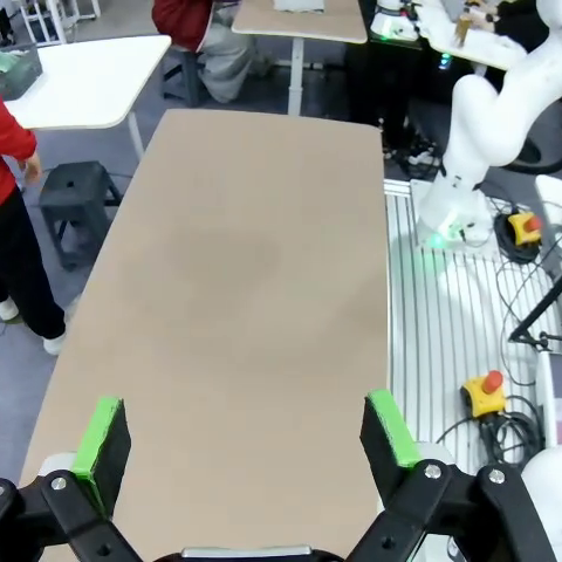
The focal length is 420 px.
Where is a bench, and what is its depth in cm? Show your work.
Location: (258, 259)
Edges: (69, 326), (387, 353)
Size in the image = sqrt((387 - 69)^2 + (353 - 326)^2) = 319 px
Actual size ≈ 60.2 cm
Distance from the camera = focal length * actual size / size in the image = 420 * 60.2 / 319 = 79.3 cm
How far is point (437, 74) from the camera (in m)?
2.435
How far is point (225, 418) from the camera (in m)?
0.681
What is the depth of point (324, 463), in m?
0.637
